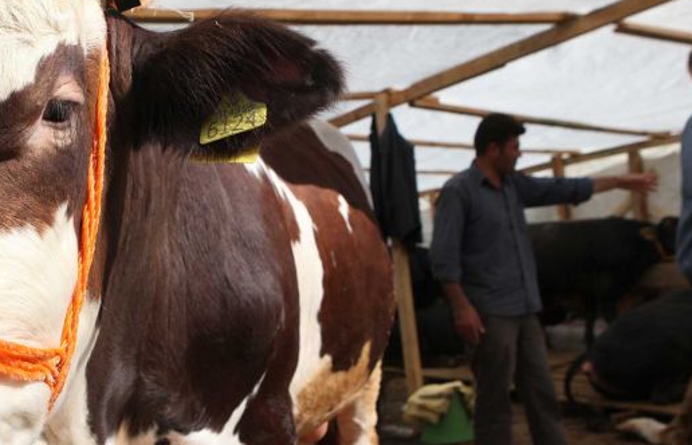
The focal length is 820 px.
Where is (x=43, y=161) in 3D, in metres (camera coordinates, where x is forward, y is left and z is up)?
(1.29, 0.49, 0.10)

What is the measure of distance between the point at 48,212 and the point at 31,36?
0.28 metres

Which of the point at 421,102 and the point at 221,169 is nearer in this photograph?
the point at 221,169

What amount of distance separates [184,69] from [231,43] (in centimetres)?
11

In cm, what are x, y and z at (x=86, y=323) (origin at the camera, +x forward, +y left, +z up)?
(169, 55, -21)

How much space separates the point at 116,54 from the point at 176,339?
759mm

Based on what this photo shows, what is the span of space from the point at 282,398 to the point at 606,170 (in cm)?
930

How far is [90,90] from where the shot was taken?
4.70 ft

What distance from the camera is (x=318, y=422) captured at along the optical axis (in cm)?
328

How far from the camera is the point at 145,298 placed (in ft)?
6.56

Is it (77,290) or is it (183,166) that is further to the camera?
(183,166)

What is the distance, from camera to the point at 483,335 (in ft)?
15.7

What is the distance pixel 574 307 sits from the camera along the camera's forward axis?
9453 mm

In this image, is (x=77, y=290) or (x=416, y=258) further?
(x=416, y=258)

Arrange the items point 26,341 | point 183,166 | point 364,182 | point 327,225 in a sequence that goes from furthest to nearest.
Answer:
point 364,182, point 327,225, point 183,166, point 26,341

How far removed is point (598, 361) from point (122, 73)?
223 inches

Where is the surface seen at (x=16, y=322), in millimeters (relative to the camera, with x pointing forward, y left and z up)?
(1187, 493, -150)

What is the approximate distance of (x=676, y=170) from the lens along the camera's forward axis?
10053mm

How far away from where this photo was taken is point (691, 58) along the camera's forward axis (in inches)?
143

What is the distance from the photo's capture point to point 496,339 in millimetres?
4725

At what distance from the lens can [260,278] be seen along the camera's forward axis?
2.27m

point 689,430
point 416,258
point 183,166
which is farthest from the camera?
point 416,258

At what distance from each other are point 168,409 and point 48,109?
3.25ft
